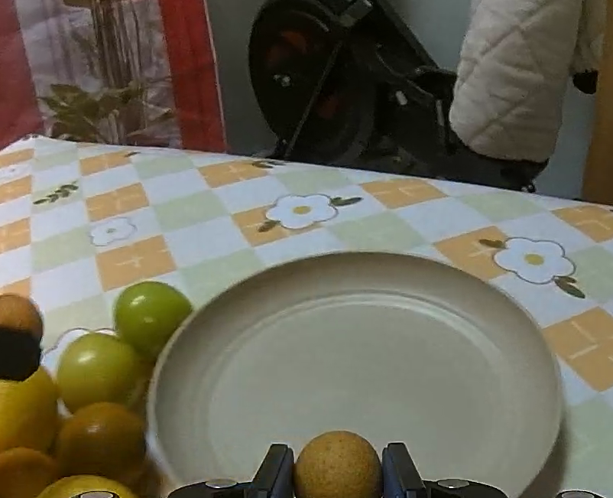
In camera coordinates, the spot at pixel (559,265) has a depth of 36.4 cm.
The distance from the camera to the spot at pixel (293,176) is 50.7 cm.
The distance from the camera to the spot at pixel (585,291) is 33.8 cm.
